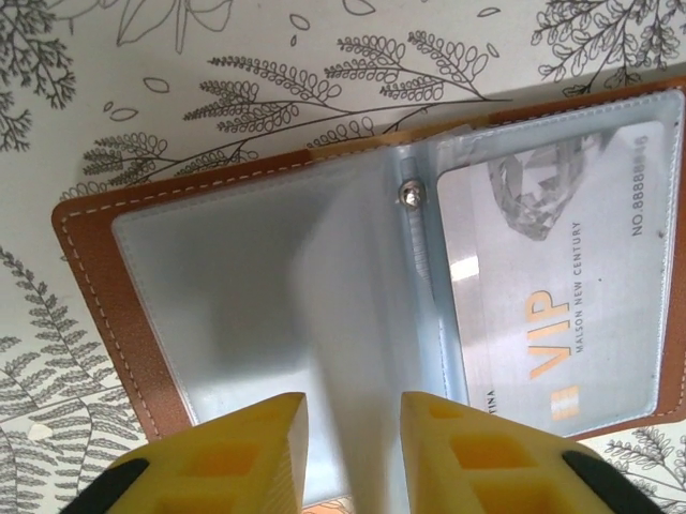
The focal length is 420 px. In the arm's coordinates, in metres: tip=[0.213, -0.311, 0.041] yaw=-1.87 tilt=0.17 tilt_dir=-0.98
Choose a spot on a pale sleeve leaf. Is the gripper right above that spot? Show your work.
Pale sleeve leaf: at (348, 300)
Where the gripper would land: (346, 364)
Offset right in the picture ≈ 0.000 m
Offset up in the picture ≈ 0.019 m
Picture right, in the arm's axes = (cos(yaw), sin(yaw)) = (cos(-1.87), sin(-1.87)) = (-0.295, -0.956)
Picture up, in the arm's axes = (-sin(yaw), cos(yaw)) = (0.956, -0.295)
Move = offset right × picture right + offset up × picture up = 0.000 × (-0.295, -0.956) + 0.019 × (0.956, -0.295) = (0.018, -0.006) m
Goal = tip + move = (0.213, -0.311) + (0.018, -0.006) = (0.231, -0.317) m
Distance to move = √(0.018² + (-0.006)²) = 0.019 m
Lined up (within 0.02 m)? 0.019 < 0.02, so yes
